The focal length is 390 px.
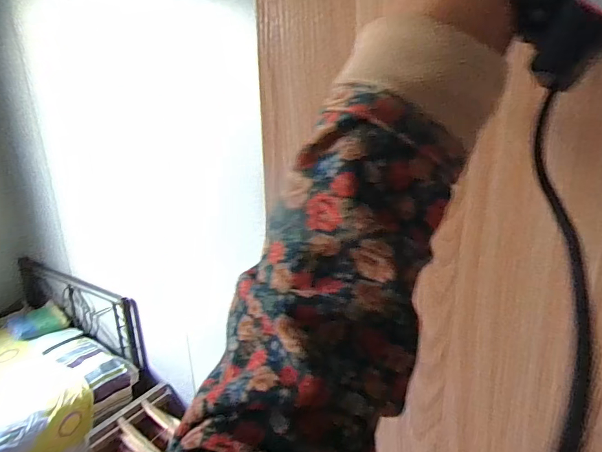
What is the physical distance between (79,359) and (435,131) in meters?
1.799

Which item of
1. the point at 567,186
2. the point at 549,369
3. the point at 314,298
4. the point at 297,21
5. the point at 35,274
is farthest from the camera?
the point at 35,274

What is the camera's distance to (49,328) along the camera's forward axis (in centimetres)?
181.0

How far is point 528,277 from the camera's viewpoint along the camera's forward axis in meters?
0.270

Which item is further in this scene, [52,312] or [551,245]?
[52,312]

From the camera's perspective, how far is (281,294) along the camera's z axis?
165mm

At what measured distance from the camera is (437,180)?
0.185 meters

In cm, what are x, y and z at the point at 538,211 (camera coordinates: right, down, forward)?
(15.4, -0.9, 25.6)

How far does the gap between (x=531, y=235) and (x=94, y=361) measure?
173.9 centimetres

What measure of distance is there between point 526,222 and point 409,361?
0.147m

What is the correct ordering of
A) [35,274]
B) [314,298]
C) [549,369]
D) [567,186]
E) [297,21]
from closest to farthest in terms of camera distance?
1. [314,298]
2. [567,186]
3. [549,369]
4. [297,21]
5. [35,274]

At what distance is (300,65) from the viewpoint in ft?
1.053

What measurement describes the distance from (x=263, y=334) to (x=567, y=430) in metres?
0.255

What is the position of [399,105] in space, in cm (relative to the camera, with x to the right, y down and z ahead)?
(4.2, -5.1, 16.7)

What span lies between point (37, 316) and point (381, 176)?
2092 millimetres

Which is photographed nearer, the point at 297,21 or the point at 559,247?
the point at 559,247

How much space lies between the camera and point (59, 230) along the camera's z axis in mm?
1695

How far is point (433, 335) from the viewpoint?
1.042 ft

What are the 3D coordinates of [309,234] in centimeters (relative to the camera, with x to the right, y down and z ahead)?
(0.4, 0.4, 17.3)

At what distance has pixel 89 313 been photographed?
1826 millimetres

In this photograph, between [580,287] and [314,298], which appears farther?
[580,287]

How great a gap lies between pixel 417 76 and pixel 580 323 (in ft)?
0.683

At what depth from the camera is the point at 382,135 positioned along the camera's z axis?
172 mm
